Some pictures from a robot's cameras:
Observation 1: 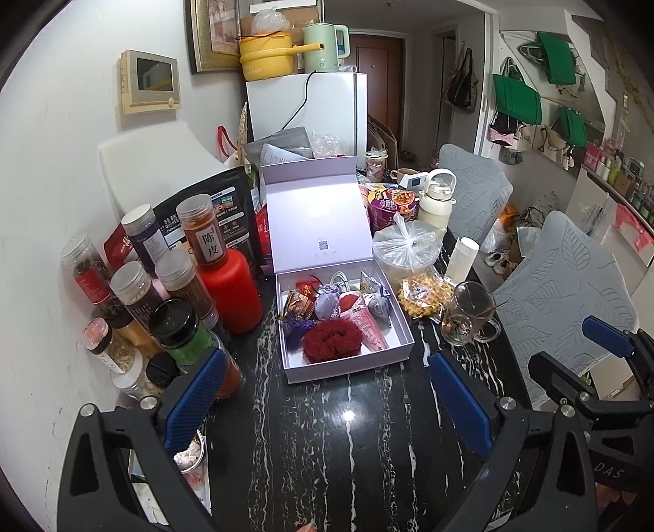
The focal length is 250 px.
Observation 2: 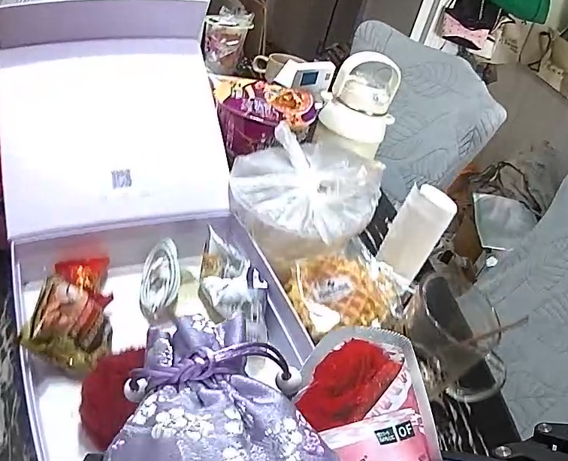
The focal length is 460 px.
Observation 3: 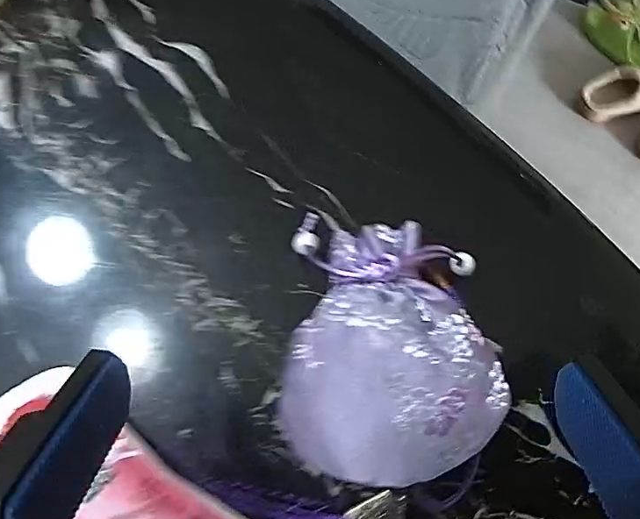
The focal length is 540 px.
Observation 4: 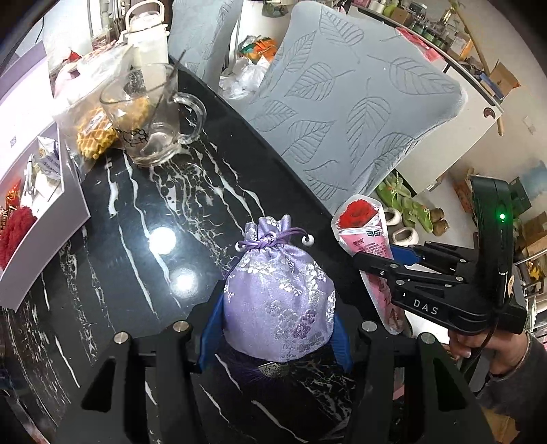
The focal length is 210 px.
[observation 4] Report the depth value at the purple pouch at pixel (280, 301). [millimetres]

~87 millimetres

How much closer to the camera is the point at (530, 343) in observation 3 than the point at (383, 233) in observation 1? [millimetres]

363 millimetres

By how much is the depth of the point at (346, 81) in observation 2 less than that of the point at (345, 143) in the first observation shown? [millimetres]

393 millimetres

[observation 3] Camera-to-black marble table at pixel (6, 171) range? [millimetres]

~192 millimetres

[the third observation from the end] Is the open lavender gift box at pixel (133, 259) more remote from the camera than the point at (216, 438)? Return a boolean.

True

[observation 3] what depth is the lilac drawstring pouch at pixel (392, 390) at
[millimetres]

~141 millimetres

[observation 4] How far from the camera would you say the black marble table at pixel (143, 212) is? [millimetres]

~200 millimetres

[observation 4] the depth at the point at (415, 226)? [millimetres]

~1205 millimetres

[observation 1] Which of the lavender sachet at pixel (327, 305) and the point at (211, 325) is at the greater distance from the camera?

The lavender sachet at pixel (327, 305)

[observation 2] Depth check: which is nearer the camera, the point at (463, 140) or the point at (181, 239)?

The point at (181, 239)

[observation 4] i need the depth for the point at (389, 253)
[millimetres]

~196 millimetres

